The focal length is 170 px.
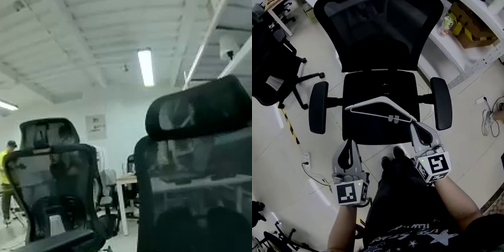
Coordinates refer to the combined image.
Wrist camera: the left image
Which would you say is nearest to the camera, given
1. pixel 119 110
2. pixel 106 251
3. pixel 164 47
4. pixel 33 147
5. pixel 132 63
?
pixel 33 147

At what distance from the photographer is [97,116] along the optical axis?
3984 mm

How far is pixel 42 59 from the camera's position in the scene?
2.930 metres

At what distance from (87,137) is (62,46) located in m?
1.890

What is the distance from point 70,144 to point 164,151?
1.685ft

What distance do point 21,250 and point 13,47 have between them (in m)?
3.006

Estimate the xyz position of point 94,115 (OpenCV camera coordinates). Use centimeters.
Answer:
(-69.1, -23.8, 399.8)

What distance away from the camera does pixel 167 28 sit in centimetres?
248.6

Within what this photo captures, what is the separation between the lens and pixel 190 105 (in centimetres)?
54.3

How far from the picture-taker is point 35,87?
141.89 inches

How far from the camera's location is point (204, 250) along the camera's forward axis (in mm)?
358

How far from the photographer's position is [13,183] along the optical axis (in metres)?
0.843

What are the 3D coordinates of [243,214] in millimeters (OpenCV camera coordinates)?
(293, 211, 332)

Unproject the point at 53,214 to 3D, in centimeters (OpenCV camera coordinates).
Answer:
(-39.4, 43.7, 81.1)

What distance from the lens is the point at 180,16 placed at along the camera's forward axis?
2.247 meters

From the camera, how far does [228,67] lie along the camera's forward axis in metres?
0.962

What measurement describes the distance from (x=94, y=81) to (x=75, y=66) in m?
0.704

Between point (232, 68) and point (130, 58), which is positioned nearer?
point (232, 68)

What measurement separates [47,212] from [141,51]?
2226 mm

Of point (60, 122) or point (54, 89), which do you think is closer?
point (60, 122)

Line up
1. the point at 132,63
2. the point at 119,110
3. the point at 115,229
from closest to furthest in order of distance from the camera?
the point at 115,229
the point at 132,63
the point at 119,110

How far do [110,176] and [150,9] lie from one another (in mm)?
2293
